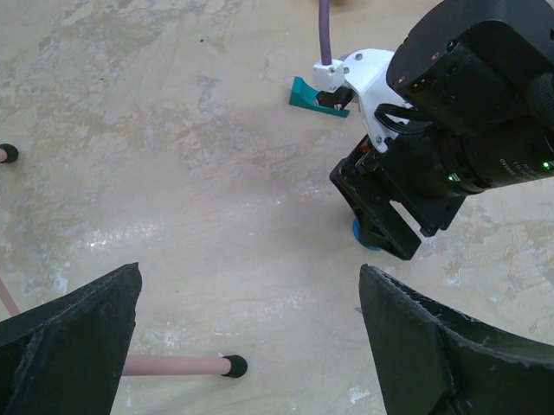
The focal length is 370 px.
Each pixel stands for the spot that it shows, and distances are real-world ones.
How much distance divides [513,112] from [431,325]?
15.4cm

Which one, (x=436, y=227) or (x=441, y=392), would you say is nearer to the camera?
(x=441, y=392)

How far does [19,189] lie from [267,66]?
0.322 m

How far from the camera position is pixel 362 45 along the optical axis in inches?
20.25

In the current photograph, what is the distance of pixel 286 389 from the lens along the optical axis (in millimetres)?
345

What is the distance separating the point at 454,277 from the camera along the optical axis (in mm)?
407

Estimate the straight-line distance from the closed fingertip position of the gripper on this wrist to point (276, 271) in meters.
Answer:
0.240

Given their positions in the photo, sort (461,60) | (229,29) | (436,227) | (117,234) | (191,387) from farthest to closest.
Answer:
(229,29)
(117,234)
(191,387)
(436,227)
(461,60)

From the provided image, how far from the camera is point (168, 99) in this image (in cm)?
44.3

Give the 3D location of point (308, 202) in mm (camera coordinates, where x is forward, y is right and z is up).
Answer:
(418, 35, 5)

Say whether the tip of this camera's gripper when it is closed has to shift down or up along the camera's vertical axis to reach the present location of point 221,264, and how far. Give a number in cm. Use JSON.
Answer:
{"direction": "down", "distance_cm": 3.3}

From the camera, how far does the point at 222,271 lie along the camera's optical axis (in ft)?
1.240

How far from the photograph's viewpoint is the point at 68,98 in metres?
0.427

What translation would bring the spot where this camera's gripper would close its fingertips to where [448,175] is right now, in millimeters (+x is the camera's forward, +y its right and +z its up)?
(107, 128, 48)

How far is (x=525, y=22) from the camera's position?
0.169m

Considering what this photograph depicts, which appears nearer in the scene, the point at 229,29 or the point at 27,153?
the point at 27,153

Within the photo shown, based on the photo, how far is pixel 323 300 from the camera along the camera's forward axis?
0.380 meters

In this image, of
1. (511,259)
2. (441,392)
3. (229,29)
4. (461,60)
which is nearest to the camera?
(441,392)

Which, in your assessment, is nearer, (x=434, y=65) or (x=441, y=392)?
(x=441, y=392)

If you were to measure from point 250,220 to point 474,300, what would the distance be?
0.256 meters

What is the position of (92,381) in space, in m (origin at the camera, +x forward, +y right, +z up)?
(0.099, -0.050, -0.047)

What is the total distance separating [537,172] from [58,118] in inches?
17.89

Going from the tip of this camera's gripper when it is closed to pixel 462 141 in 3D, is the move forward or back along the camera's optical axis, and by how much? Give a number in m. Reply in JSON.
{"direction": "forward", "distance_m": 0.087}

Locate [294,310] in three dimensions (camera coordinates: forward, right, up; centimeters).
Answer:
(37.2, 1.8, -10.4)

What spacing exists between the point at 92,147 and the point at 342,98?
11.17 inches

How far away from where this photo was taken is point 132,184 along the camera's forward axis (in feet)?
1.309

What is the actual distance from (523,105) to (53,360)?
0.728ft
